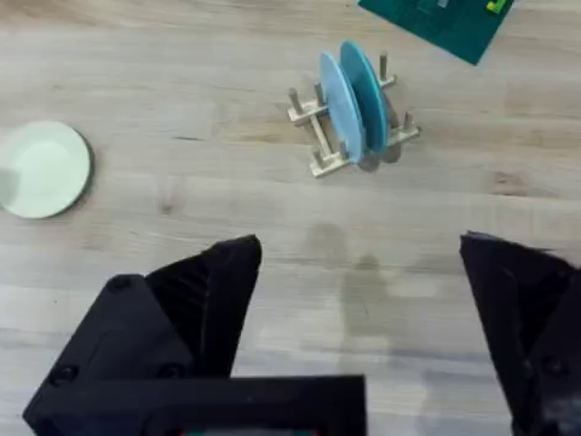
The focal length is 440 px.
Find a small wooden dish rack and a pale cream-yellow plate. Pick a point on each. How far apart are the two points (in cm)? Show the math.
Small wooden dish rack: at (316, 133), depth ≈ 50.3 cm
Pale cream-yellow plate: at (39, 170), depth ≈ 51.1 cm
Offset in the image plane ≈ 32.3 cm
Depth offset = 51.1 - 50.3 = 0.8 cm
Distance = √(offset in the image plane² + depth offset²) = √(32.3² + 0.8²) = 32.3 cm
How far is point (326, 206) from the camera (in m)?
0.494
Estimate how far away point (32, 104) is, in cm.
52.9
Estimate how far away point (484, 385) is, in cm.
45.6
